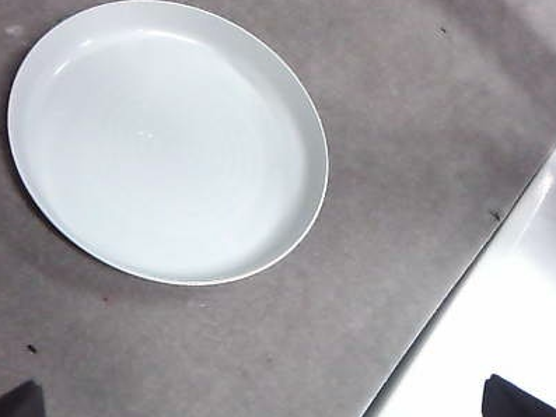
Quick check: width of the white plate? [cm]
18.8cm
